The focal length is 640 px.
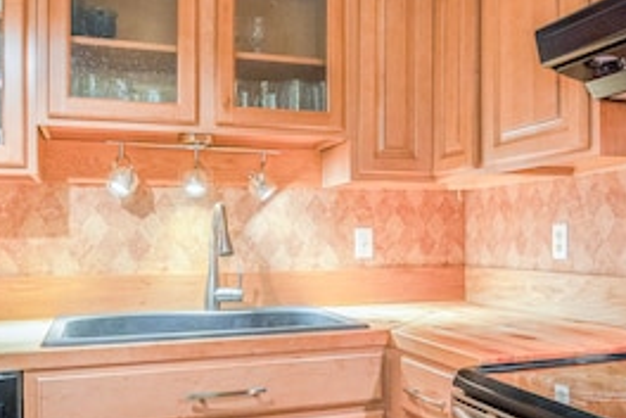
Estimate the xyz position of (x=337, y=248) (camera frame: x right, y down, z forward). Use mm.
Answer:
(88, 141, 2294)

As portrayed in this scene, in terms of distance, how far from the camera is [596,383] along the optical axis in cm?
115

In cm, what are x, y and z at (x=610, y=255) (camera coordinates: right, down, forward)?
(83, 13, 179)

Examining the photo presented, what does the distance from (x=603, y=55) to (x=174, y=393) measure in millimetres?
1201

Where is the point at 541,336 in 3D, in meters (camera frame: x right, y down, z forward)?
(0.57, 0.32, 1.60)

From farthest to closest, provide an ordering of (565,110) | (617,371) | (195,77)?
(195,77) > (565,110) > (617,371)

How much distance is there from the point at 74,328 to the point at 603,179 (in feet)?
5.21

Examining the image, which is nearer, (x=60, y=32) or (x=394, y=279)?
(x=60, y=32)

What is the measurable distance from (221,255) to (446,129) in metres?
0.82

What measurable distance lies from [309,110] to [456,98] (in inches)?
17.9

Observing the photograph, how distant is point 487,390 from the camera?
46.5 inches

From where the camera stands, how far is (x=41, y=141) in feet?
6.44

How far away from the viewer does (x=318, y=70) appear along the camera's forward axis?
203 cm

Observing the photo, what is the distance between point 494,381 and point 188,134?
47.9 inches

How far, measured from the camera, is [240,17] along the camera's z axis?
78.7 inches

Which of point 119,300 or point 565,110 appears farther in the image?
point 119,300

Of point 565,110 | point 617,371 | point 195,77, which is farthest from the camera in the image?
point 195,77

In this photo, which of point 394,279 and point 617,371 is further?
point 394,279

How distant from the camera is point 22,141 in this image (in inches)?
68.1

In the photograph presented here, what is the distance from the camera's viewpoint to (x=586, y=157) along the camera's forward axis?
1.51m

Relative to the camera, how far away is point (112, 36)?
6.09 ft

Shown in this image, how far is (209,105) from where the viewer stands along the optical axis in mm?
1892

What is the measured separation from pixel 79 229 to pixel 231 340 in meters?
0.75
